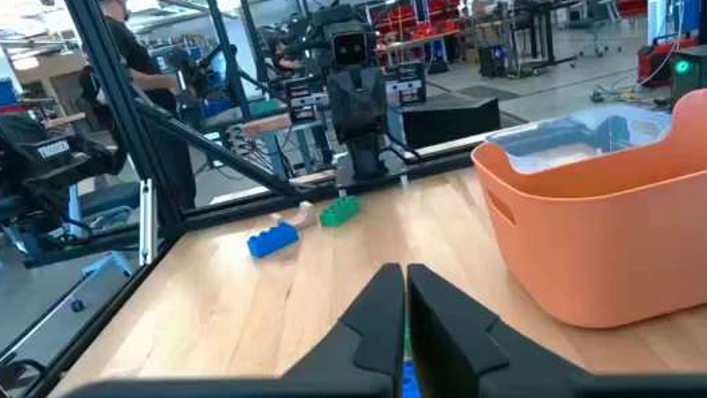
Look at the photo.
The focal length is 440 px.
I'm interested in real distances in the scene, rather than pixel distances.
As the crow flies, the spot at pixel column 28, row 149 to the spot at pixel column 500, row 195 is seventy-seven centimetres.
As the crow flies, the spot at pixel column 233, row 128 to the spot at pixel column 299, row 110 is one hundred fifty centimetres.
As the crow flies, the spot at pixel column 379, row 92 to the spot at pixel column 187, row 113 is one hundred sixty-five centimetres.
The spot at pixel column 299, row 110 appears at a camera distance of sixty-one centimetres.
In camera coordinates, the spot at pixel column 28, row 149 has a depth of seventy-three centimetres.
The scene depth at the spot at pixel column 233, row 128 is two hundred two centimetres.
